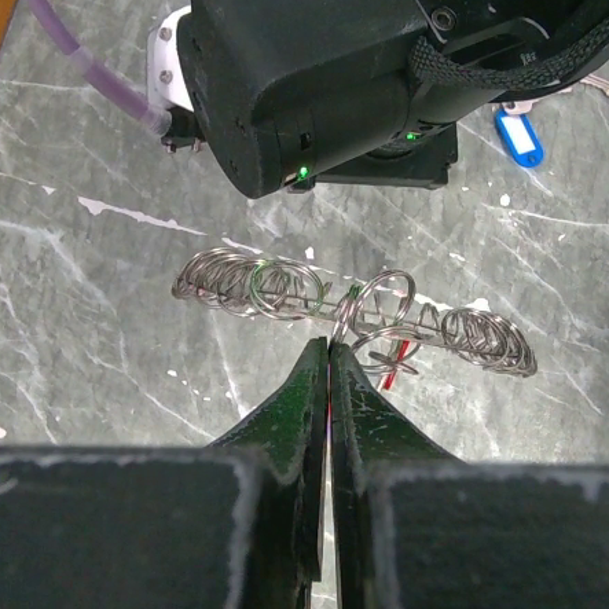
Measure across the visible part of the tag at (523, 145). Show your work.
Real size ≈ 4.3 cm
Opposite edges: (507, 113), (534, 167)
Size in the image = √((534 − 507)² + (167 − 113)²) = 60 px
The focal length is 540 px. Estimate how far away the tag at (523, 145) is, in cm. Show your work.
Distance from the camera = focal length × real size / size in the image = 540 × 4.3 / 60 = 38.7 cm
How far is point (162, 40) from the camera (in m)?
0.239
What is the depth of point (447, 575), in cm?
3.0
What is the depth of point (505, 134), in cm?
37.5
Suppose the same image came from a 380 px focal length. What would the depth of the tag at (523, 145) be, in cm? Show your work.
Distance from the camera = focal length × real size / size in the image = 380 × 4.3 / 60 = 27.2 cm
